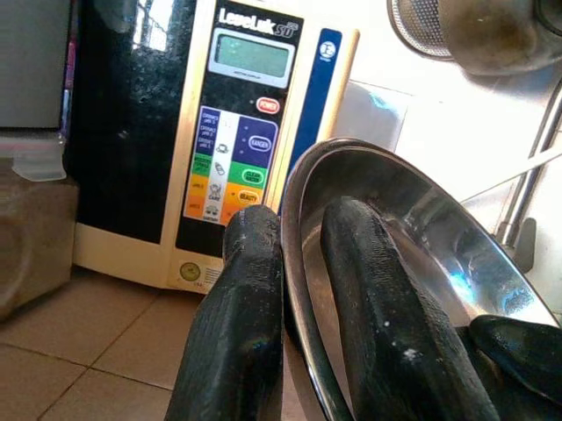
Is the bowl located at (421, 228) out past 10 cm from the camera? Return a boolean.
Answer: True
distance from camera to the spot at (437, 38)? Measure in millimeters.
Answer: 408 mm.
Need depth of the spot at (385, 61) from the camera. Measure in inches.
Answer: 17.7 in.
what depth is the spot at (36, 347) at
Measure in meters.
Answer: 0.257 m.
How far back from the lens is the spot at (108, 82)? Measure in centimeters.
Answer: 29.9 cm.
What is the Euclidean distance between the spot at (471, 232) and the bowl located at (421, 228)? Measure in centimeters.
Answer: 2.8 cm.
